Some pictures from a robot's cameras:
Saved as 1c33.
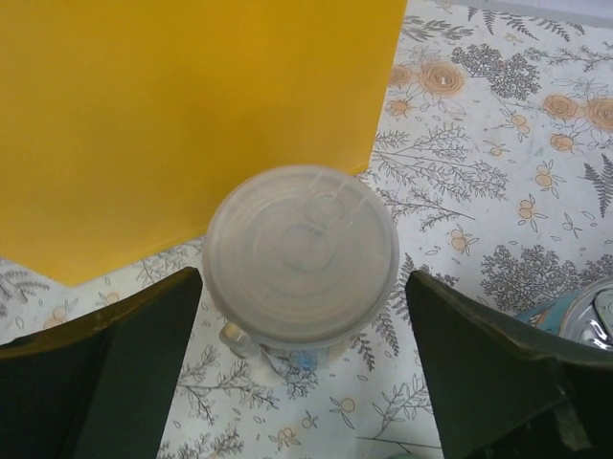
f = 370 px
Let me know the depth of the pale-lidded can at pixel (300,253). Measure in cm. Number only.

12.3

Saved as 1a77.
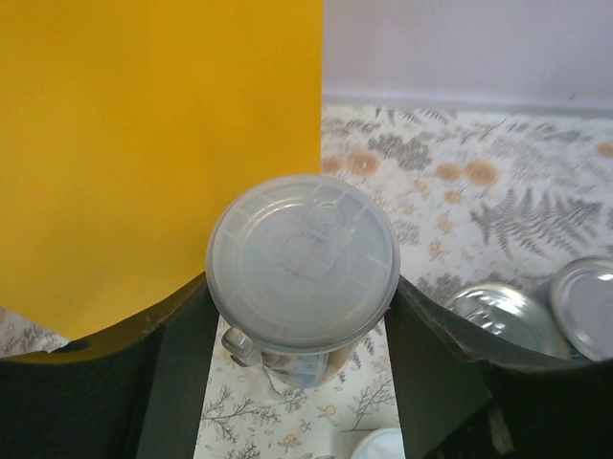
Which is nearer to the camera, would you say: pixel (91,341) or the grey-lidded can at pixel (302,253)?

pixel (91,341)

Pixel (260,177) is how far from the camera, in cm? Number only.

27.0

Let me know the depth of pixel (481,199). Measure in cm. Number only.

43.8

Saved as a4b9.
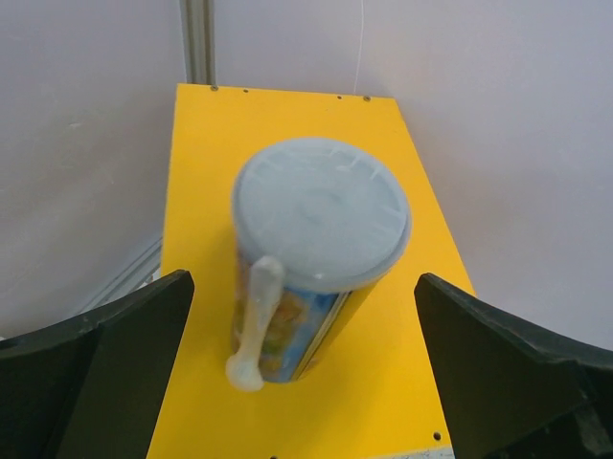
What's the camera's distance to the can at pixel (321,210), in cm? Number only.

12.4

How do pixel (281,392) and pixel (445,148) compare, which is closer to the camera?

pixel (281,392)

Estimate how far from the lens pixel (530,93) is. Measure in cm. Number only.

34.2

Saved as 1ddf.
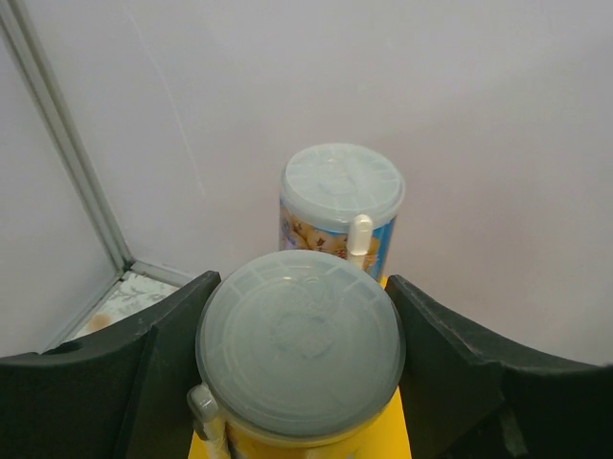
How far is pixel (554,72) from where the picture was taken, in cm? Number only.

33.4

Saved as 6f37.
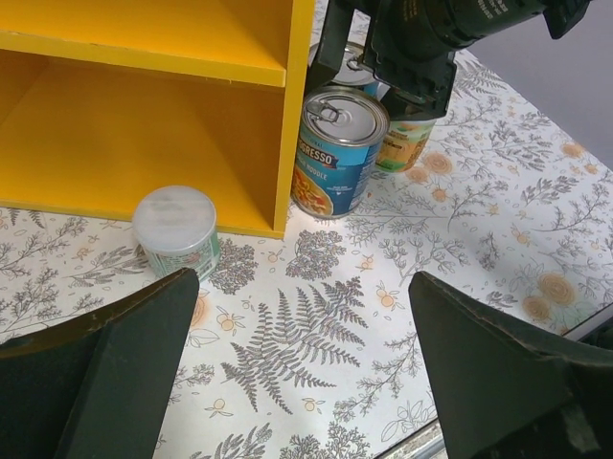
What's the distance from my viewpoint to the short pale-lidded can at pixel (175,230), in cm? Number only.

30.5

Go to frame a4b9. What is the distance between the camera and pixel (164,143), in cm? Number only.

57.2

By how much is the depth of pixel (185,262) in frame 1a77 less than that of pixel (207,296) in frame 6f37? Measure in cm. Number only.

5.1

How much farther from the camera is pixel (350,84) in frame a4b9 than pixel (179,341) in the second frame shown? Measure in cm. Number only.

33.5

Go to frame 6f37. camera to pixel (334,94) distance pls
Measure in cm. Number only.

36.6

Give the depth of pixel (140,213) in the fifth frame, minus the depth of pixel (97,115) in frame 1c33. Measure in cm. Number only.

15.5

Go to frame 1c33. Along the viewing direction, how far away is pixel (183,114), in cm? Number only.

17.2

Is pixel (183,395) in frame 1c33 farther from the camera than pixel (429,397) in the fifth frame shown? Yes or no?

no

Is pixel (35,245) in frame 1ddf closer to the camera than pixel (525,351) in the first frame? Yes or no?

no

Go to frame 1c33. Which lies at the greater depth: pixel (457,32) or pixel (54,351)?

pixel (457,32)

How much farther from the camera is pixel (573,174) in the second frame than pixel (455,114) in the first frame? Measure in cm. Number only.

13.1

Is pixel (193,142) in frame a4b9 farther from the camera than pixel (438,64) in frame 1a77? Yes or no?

no

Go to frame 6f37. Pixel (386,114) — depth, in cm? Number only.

35.9

